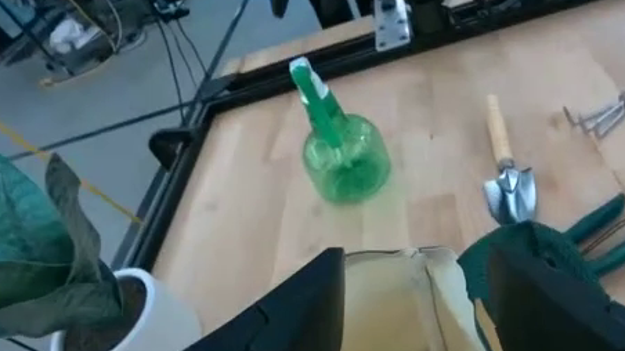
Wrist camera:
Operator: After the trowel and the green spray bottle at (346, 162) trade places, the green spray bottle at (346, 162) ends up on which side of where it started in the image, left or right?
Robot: right
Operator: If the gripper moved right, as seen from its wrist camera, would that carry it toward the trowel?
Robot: yes
